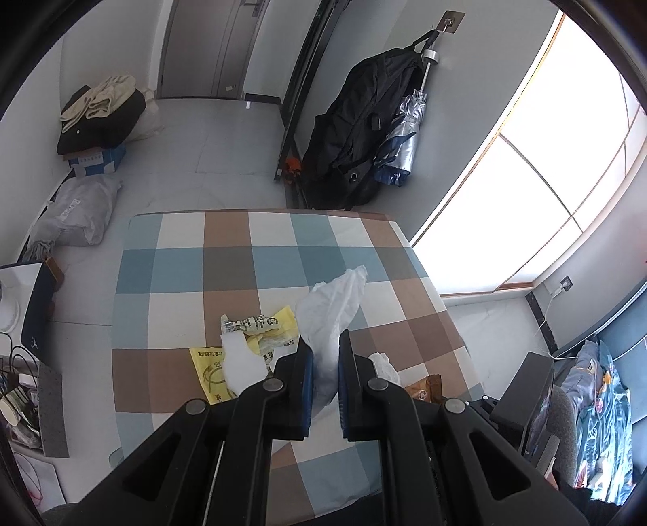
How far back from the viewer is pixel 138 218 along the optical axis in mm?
273

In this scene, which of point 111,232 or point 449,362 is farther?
point 111,232

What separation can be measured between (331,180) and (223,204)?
60.3 centimetres

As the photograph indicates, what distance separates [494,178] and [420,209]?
185 millimetres

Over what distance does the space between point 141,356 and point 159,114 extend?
5.259ft

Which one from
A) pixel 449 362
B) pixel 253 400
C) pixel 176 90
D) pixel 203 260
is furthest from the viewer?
pixel 176 90

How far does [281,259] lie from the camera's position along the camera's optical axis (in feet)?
1.05

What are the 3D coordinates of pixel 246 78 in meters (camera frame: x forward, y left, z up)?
(1.687, 0.698, 1.832)

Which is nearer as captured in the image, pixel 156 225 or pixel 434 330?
pixel 156 225

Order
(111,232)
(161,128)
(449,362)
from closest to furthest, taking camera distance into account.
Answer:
(449,362) → (111,232) → (161,128)

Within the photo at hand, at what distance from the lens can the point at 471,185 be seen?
16.15 inches

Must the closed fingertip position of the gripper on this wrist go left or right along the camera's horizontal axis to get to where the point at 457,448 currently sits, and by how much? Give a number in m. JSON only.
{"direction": "right", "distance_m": 0.035}

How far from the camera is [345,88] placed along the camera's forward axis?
1.645ft

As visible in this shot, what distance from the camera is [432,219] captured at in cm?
47.2

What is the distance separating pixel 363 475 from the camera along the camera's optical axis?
192 millimetres

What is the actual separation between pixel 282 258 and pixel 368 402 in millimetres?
265

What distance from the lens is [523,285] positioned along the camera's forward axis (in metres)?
1.21

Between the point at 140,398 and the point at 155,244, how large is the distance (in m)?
0.19

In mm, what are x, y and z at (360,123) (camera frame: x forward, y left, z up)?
(452, -79, 324)

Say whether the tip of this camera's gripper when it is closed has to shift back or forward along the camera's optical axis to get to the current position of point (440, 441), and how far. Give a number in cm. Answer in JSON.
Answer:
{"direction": "back", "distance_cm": 7.4}

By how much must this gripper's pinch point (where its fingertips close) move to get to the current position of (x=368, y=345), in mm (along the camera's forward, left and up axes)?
(157, -55, -48)

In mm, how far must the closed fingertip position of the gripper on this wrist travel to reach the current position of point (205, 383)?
131

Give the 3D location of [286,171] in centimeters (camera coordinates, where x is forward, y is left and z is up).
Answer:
(112.5, 17.6, 50.7)

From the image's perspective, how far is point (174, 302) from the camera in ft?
0.77

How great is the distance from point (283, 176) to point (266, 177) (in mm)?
101

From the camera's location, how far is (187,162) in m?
1.06
